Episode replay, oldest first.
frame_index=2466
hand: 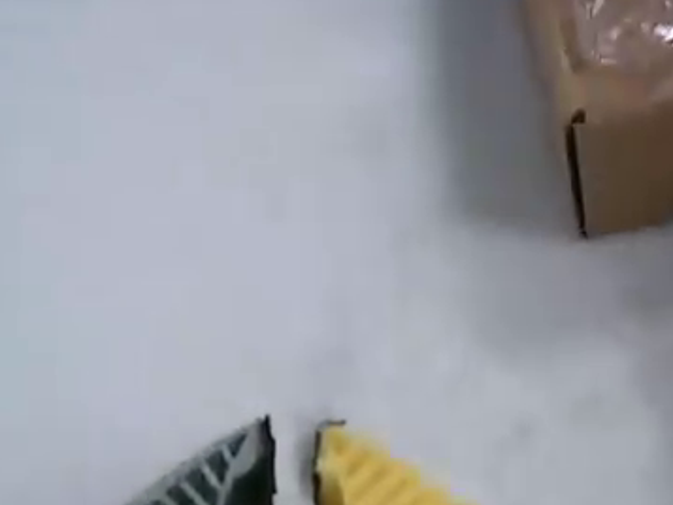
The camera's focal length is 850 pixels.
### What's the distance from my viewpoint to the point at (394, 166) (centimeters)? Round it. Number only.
29

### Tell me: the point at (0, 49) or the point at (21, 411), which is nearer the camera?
point at (21, 411)

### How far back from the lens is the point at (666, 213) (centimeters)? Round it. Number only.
25

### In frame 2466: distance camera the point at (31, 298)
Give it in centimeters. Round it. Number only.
31

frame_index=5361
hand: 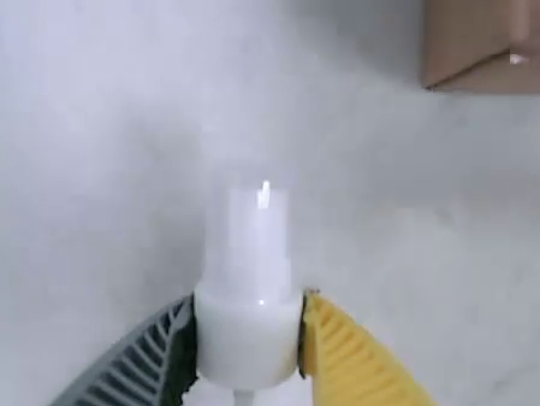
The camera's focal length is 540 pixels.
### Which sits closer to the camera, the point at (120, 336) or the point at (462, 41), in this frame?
point at (462, 41)

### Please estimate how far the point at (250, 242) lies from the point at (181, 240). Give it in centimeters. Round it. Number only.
4

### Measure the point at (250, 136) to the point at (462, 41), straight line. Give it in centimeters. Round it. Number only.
6

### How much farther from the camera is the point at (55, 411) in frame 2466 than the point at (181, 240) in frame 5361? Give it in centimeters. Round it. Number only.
13

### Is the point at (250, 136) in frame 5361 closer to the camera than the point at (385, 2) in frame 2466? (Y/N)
Y

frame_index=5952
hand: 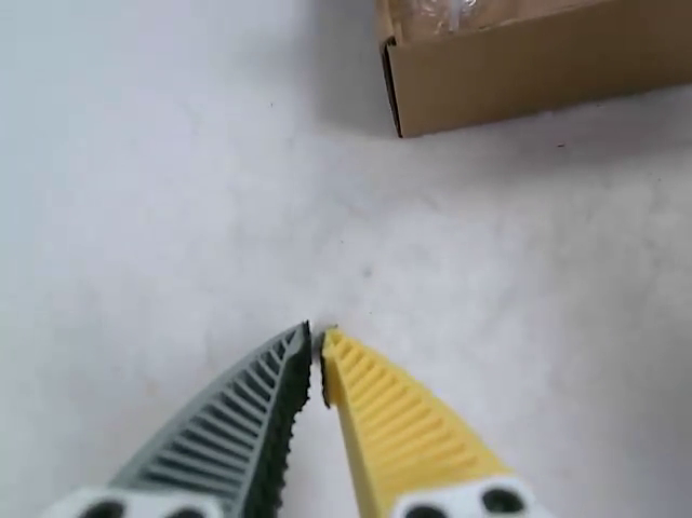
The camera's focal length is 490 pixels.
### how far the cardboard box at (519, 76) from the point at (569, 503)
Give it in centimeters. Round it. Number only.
14

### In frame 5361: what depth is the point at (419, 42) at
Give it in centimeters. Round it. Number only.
15

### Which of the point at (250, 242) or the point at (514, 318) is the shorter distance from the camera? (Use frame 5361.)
point at (250, 242)

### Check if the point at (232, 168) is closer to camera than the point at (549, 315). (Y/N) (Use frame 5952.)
N

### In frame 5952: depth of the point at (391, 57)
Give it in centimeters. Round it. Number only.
16

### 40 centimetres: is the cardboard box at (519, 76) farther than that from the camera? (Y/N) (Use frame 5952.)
N

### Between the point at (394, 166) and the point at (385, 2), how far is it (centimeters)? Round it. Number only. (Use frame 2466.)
8

